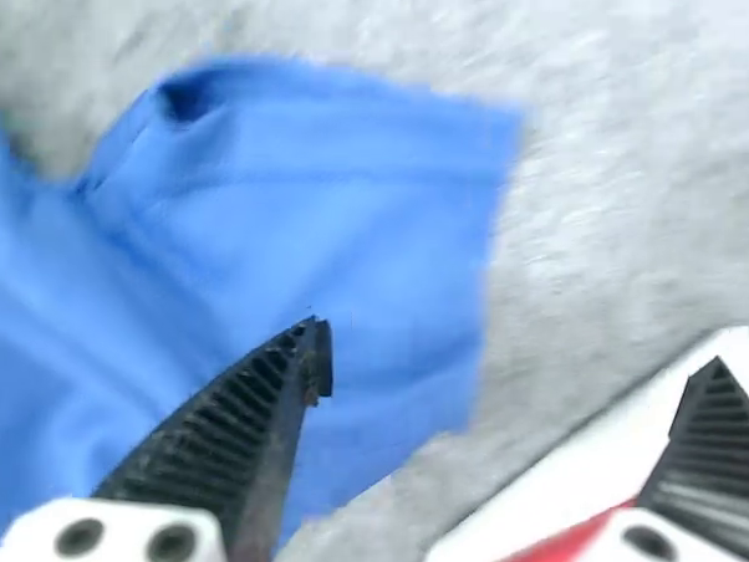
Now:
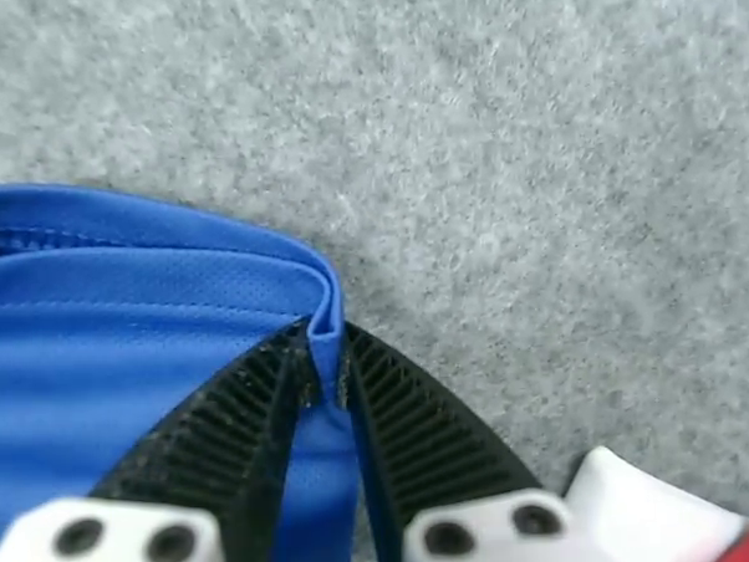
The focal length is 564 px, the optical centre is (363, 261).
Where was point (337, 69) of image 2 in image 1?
out of view
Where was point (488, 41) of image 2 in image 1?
out of view
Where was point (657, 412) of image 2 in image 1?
out of view
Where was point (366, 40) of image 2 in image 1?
out of view
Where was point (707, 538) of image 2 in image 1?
out of view
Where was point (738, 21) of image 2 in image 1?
out of view
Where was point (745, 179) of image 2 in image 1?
out of view
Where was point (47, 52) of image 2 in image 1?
out of view
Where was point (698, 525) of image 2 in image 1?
out of view
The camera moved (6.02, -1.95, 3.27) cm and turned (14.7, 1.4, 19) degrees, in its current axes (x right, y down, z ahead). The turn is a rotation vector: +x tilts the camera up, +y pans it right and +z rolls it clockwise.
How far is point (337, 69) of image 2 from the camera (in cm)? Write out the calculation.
Same point in image 1: out of view, so can't triangulate
Depth ≈ 12.2 cm
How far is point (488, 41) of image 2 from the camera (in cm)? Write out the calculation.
Same point in image 1: out of view, so can't triangulate
Depth ≈ 12.5 cm
